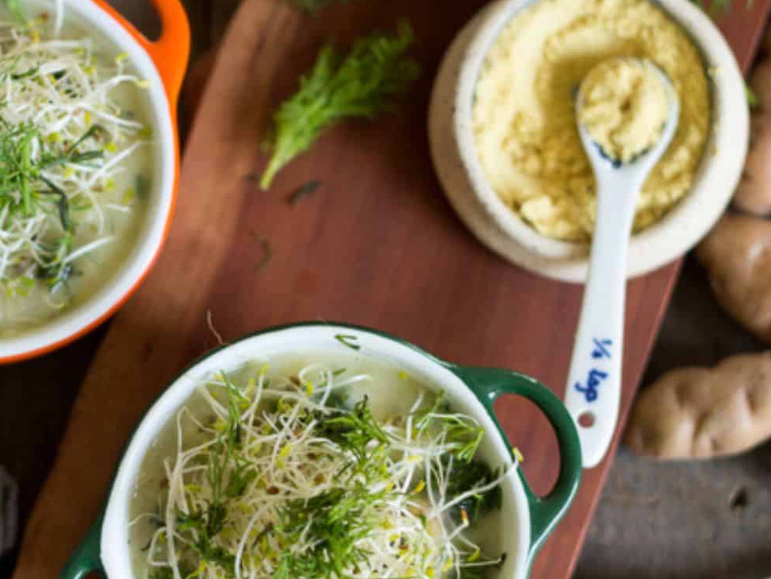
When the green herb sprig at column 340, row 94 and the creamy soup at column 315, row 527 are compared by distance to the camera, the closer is the creamy soup.
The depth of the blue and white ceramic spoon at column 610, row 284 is 505 millimeters.
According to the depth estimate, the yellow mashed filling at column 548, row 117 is 519 millimeters from the camera.
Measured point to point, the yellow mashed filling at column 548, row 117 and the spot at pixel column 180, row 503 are 169 millimeters apart.
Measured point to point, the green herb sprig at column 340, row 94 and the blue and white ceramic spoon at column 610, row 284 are 101 millimeters apart.
